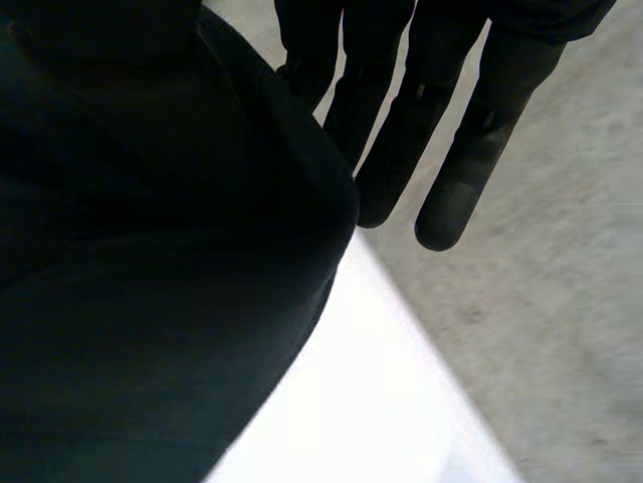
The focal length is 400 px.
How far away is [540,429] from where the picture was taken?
1.665ft

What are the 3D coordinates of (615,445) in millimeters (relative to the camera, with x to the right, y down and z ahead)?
(358, 249, 473)

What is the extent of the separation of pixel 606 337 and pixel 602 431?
0.113 meters

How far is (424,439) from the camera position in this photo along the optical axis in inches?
13.25

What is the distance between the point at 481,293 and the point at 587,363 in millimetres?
148

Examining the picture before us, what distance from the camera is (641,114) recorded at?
1.591 feet

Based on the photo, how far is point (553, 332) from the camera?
0.509 m

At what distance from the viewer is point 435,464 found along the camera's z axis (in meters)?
0.324

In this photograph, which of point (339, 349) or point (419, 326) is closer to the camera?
point (339, 349)

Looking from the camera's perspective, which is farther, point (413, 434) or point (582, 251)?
point (582, 251)

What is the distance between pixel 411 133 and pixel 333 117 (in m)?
0.028

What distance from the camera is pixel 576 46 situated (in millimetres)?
520

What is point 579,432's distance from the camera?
489 mm

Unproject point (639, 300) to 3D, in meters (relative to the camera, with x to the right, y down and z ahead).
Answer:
(0.387, 0.075, 0.472)

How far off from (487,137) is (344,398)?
211 millimetres

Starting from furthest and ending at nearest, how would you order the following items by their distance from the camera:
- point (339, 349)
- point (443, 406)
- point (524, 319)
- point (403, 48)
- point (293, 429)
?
point (403, 48) > point (524, 319) > point (443, 406) > point (339, 349) > point (293, 429)

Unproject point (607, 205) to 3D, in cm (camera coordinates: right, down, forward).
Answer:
(36.4, -4.1, 49.3)

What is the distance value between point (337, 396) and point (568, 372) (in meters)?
0.389

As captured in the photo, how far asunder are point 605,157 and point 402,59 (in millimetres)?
320

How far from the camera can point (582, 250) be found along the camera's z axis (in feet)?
1.645

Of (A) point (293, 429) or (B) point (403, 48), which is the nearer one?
(A) point (293, 429)

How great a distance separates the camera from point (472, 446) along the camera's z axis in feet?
1.411

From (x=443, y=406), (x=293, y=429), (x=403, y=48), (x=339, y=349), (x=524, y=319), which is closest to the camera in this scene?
(x=293, y=429)
